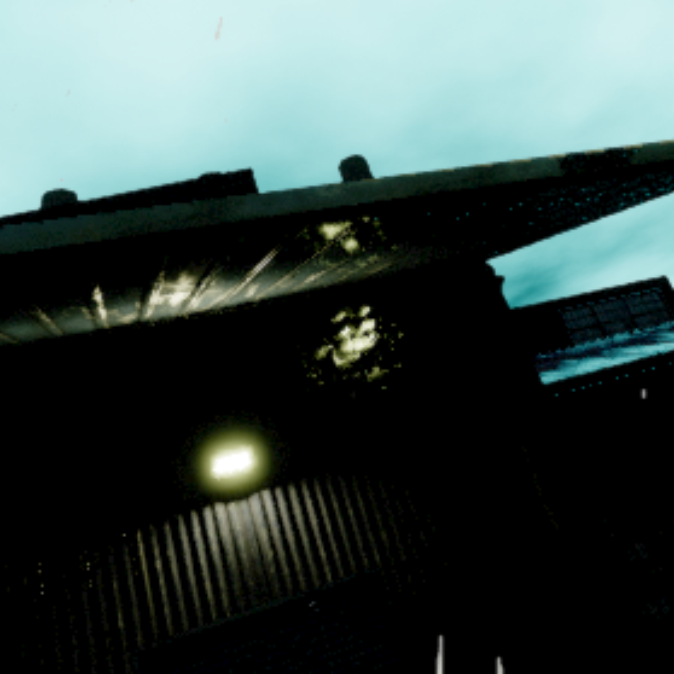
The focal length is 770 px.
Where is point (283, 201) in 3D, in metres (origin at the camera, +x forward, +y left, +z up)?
(5.18, 0.34, 0.91)

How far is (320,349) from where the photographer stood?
11.6 m

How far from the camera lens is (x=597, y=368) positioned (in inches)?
487

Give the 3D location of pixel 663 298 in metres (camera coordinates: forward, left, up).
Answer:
(24.31, -10.77, 1.25)

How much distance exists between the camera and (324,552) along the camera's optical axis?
10.4 m

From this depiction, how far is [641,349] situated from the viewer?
14.0m

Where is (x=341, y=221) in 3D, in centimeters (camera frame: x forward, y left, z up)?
(538, -5, 82)

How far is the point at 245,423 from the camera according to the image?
11.0m

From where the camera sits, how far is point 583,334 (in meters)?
23.3

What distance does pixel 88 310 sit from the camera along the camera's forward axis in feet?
25.6

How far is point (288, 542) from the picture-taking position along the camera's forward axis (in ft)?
34.0

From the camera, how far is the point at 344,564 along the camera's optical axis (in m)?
10.3
